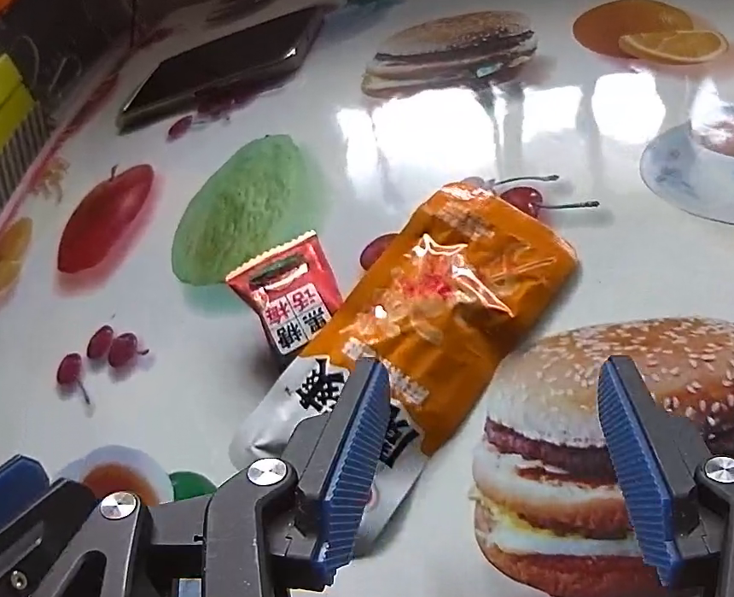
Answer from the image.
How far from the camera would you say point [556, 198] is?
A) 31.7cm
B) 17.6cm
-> B
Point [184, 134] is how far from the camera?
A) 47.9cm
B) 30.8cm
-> B
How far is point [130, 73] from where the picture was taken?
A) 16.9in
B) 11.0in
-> A
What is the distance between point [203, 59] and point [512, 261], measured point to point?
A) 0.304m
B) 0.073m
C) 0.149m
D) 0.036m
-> A
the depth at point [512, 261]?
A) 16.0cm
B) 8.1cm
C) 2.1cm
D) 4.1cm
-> A
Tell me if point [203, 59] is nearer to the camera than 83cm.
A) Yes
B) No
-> A
